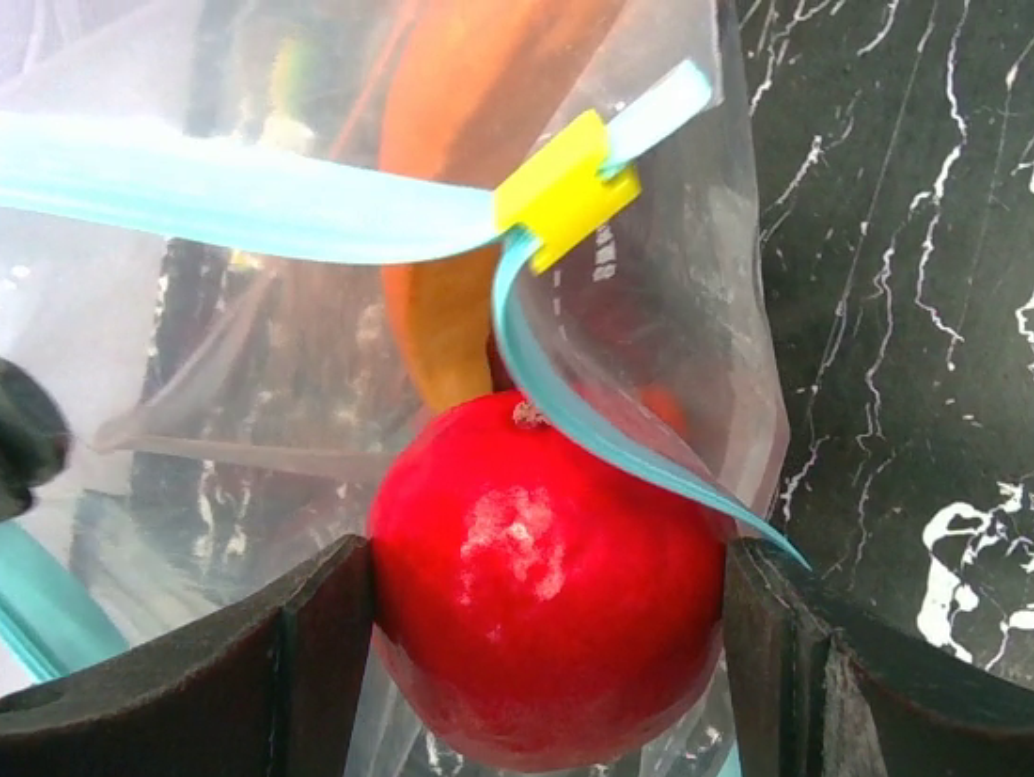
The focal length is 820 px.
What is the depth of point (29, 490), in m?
0.098
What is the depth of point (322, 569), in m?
0.121
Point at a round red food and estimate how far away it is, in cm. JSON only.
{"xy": [548, 563], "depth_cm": 12.8}
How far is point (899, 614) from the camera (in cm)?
28.0
